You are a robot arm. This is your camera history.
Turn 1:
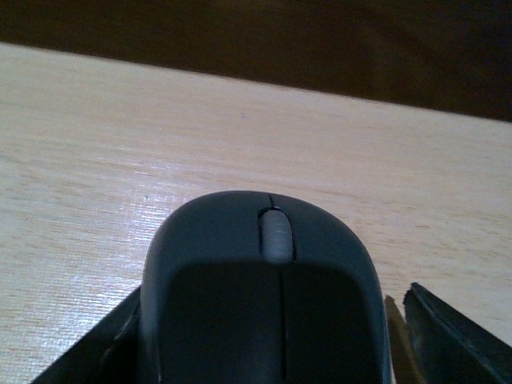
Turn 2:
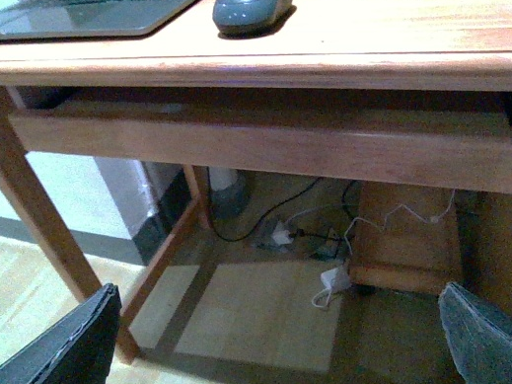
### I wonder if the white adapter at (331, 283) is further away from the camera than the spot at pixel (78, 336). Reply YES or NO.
YES

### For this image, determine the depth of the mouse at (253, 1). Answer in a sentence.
The camera is 30.6 cm from the mouse at (253, 1).

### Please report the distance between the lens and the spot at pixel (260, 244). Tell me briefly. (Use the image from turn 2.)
116.7 cm, roughly.

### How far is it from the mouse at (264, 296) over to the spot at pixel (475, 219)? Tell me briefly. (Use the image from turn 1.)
~9.1 cm

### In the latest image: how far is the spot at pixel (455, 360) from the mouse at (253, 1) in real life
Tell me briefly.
28.7 cm or so.

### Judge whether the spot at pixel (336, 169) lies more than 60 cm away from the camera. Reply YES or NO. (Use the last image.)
NO

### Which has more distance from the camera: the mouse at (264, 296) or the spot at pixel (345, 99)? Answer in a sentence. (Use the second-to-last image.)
My answer is the spot at pixel (345, 99).

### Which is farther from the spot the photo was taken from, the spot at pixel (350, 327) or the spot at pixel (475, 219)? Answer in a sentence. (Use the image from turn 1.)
The spot at pixel (475, 219) is further away.

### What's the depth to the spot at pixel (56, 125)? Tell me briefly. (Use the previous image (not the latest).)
Around 12.3 cm.

